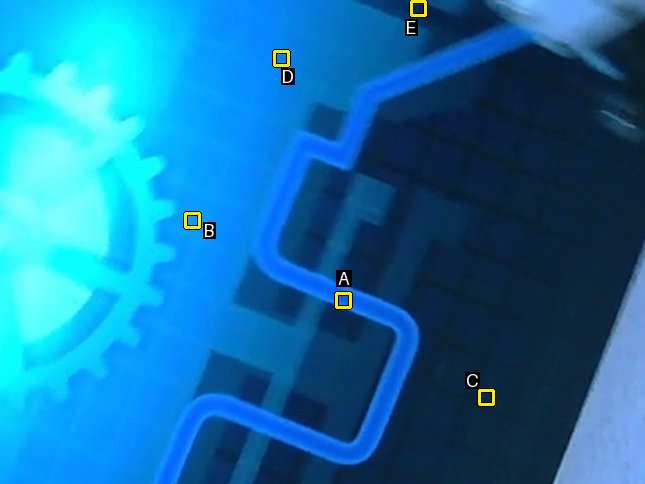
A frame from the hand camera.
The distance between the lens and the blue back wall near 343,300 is 21.8 in.
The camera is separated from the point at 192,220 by 22.0 in.
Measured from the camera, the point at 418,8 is 22.6 in away.
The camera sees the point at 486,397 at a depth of 21.5 in.
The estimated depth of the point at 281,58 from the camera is 22.4 in.
